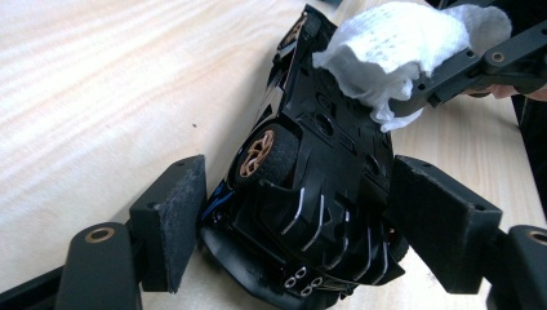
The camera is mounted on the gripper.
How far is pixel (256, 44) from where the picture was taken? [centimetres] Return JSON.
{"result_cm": 17.8}
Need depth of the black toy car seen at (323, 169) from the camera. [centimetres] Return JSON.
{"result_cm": 8.2}
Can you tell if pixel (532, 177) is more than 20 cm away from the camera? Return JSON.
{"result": true}
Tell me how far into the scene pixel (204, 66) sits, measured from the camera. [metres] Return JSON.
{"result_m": 0.149}
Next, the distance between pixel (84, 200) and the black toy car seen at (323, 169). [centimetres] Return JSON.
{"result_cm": 8.1}
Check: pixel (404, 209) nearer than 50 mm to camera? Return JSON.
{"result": false}
